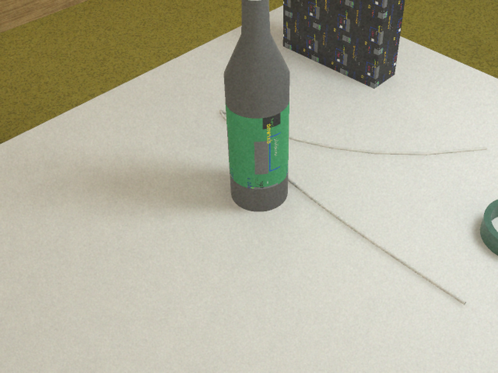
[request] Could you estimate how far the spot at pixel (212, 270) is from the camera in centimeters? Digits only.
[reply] 80.2
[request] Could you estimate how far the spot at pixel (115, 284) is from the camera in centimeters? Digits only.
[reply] 79.0
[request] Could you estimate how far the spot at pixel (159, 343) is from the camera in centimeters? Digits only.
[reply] 72.8
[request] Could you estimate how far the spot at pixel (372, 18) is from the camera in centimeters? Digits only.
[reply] 100.1
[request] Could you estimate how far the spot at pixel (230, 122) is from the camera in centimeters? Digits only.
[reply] 79.8
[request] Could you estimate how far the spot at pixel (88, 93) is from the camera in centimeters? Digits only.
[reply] 275.0
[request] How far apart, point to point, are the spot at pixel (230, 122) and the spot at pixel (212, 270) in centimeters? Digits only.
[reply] 17.7
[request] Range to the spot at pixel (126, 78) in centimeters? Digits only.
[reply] 282.8
